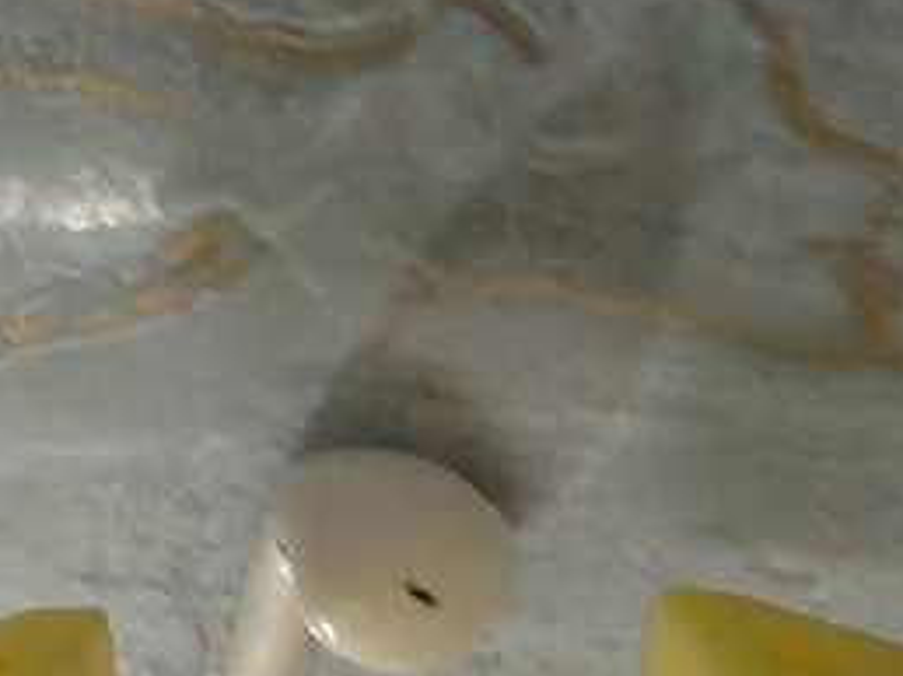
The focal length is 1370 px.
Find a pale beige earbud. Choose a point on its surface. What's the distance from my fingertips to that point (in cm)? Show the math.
Where the fingertips would meet: at (381, 665), depth ~ 9.4 cm
Pale beige earbud: at (386, 558), depth ~ 9.8 cm
Ahead = object depth - fingertip depth = 9.8 - 9.4 = 0.4 cm
Right of the fingertips ~ 0.0 cm
Down from the fingertips ~ -0.6 cm
Distance = sqrt(ahead**2 + right**2 + down**2) = sqrt(0.4**2 + 0.0**2 + (-0.6)**2) = 0.7 cm
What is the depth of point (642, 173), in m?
0.090
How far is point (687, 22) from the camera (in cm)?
8.5
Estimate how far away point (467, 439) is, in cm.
10.3
